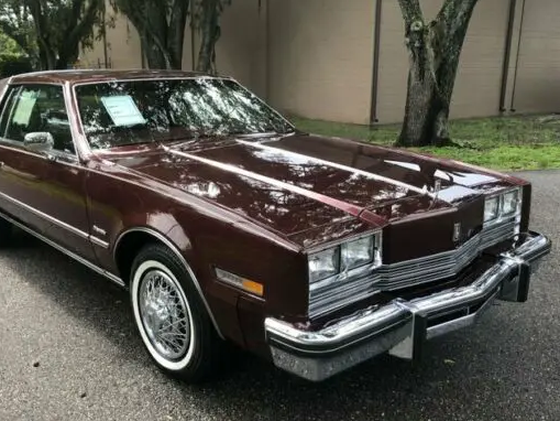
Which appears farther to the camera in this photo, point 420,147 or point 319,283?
point 420,147

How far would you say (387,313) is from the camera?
254 cm

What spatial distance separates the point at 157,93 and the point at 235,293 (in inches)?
83.4

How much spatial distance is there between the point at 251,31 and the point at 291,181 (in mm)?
18445

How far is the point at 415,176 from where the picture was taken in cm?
338

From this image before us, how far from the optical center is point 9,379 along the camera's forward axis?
3.13 meters

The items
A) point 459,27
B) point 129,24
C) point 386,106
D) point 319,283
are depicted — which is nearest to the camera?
point 319,283

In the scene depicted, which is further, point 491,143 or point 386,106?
point 386,106

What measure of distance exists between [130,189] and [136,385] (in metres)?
1.02

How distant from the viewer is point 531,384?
10.2 feet

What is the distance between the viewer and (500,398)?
118 inches

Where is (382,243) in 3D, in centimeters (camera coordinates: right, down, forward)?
(45, 14, 268)

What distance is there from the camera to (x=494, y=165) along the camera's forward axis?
895 centimetres

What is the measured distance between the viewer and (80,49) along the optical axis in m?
32.6

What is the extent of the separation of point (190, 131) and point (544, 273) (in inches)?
111

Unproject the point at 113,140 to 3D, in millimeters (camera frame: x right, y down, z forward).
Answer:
(-1038, -436, 3773)

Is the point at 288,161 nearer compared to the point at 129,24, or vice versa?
the point at 288,161

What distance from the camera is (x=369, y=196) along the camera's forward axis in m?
2.94

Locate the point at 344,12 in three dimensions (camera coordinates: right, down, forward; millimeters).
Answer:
(1661, -5067, 15811)

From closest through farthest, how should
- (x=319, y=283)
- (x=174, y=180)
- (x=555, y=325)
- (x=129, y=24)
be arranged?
(x=319, y=283) → (x=174, y=180) → (x=555, y=325) → (x=129, y=24)

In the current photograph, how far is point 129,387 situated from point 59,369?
45 centimetres

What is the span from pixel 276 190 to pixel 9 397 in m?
1.69

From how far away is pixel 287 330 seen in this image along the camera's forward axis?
7.85 feet
